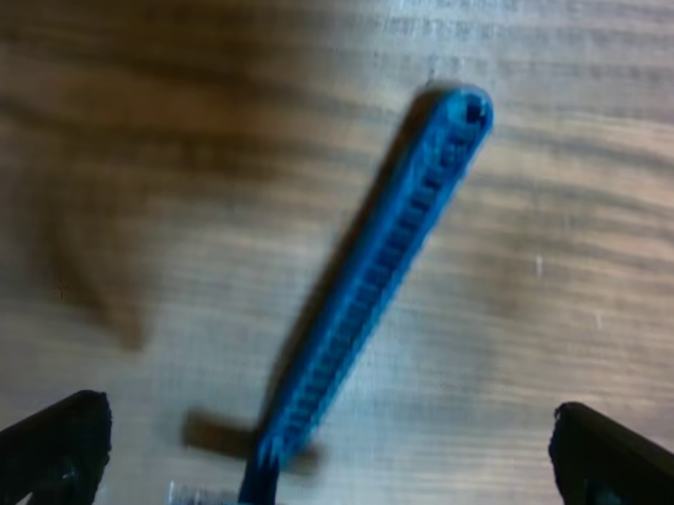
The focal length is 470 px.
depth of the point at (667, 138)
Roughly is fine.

10 cm

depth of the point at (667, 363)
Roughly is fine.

12 cm

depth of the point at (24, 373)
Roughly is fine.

11 cm

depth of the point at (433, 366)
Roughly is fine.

11 cm

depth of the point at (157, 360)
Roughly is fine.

11 cm

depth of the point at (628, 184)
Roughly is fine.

10 cm

